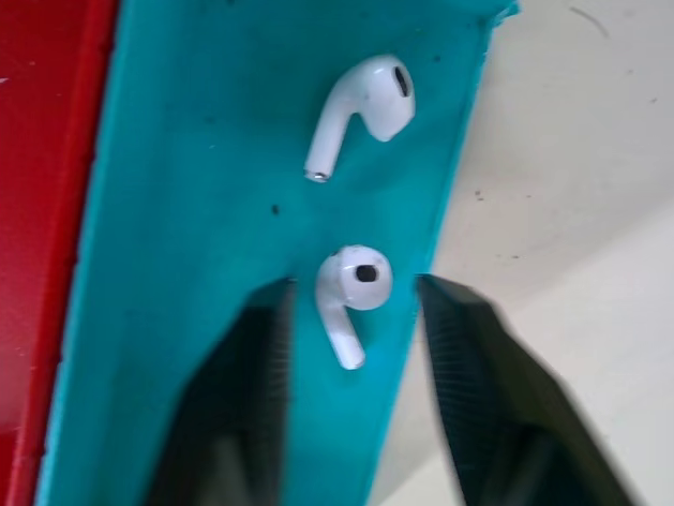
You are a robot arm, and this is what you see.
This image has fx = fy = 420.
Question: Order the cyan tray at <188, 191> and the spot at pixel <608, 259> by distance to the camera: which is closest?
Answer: The closer one is the cyan tray at <188, 191>.

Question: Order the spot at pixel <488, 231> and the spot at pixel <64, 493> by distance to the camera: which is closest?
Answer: The closer one is the spot at pixel <64, 493>.

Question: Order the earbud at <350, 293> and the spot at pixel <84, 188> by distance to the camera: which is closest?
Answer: The closer one is the spot at pixel <84, 188>.

